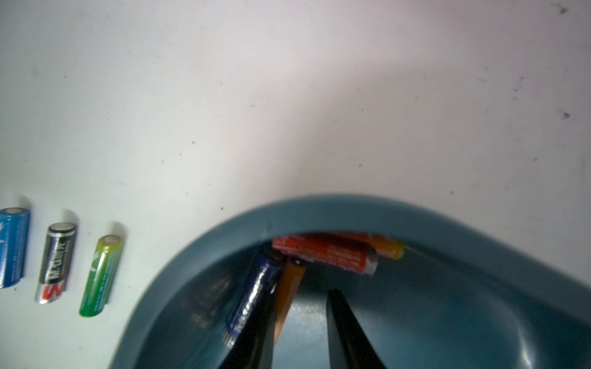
How much greater is the camera distance to the point at (70, 352) than to the point at (209, 40)? Answer in a sentence. Answer: Compared with the point at (209, 40), the point at (70, 352) is farther from the lens by 27 mm.
Tell me if the point at (334, 36) is beyond 50 mm from the camera. Answer yes or no. Answer: Yes
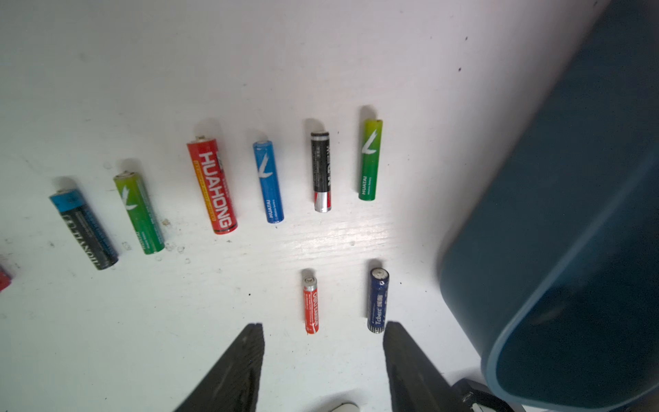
How much greater is the camera distance to the point at (438, 294) than to the point at (76, 261)? Answer in a sentence. Answer: Compared with the point at (76, 261), the point at (438, 294) is farther from the lens by 53 mm.
Tell me if the point at (579, 73) is beyond 77 mm from the camera. Answer yes or no. Answer: Yes
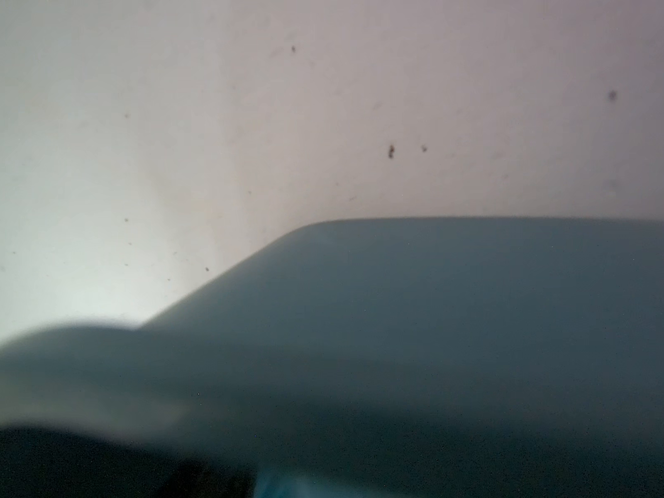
Tell me if the point at (608, 179) is beyond 30 mm from the camera. Answer yes or no. Answer: Yes
